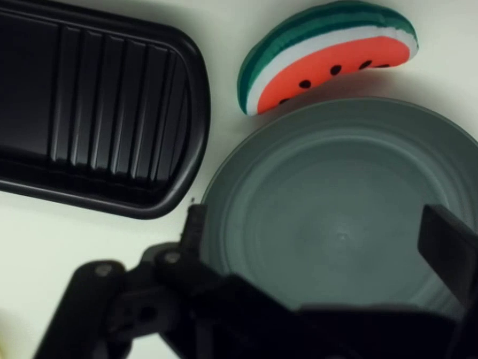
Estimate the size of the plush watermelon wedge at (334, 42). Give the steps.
Real size ≈ 12.1 cm
Edges: (238, 77), (405, 18)
Apparent size = √((405 − 238)² + (77 − 18)²) = 177 px
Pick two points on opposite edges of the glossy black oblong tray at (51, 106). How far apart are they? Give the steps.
Real size ≈ 15.2 cm
Edges: (22, 194), (61, 4)
Apparent size = √((61 − 22)² + (194 − 4)²) = 194 px
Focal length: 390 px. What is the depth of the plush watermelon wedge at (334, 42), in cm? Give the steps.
Depth = focal length × real size ÷ apparent size = 390 × 12.1 ÷ 177 = 26.7 cm
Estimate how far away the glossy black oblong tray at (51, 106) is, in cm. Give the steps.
Depth = focal length × real size ÷ apparent size = 390 × 15.2 ÷ 194 = 30.6 cm
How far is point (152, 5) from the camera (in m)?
0.301
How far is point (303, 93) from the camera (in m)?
0.305
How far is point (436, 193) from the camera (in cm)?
32.3
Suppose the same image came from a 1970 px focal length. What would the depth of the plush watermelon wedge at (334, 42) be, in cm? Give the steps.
Depth = focal length × real size ÷ apparent size = 1970 × 12.1 ÷ 177 = 134.7 cm
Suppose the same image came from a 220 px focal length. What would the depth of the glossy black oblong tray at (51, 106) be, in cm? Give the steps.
Depth = focal length × real size ÷ apparent size = 220 × 15.2 ÷ 194 = 17.2 cm
